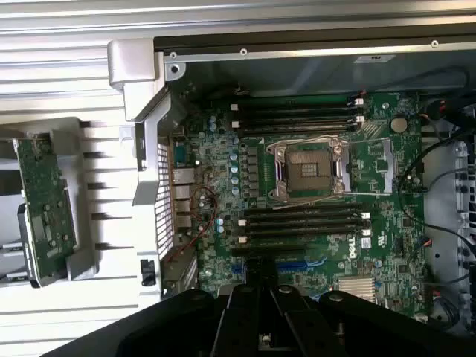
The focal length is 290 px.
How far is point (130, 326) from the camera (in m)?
0.083
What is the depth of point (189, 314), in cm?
9.2
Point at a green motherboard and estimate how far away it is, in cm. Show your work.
Location: (235, 159)
Endpoints: (192, 211), (398, 204)
Apparent size = sqrt((398 - 192)**2 + (211 - 204)**2) = 206 px
True size ~ 25.5 cm
Distance from the camera = focal length * true size / apparent size = 290 * 25.5 / 206 = 35.9 cm
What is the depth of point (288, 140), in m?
0.358
